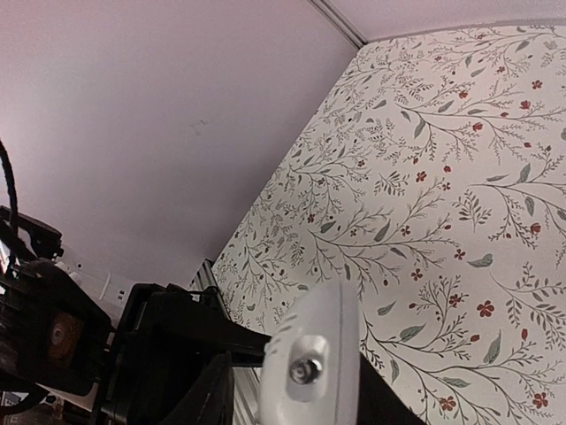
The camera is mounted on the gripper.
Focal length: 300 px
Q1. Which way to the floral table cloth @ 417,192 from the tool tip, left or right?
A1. right

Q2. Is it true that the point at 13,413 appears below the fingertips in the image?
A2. yes

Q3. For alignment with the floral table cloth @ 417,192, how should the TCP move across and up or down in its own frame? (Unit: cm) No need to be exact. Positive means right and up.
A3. [17, -4]

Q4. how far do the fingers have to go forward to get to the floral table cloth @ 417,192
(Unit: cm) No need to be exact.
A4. 28

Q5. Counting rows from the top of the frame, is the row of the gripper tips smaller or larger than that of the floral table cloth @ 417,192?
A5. larger

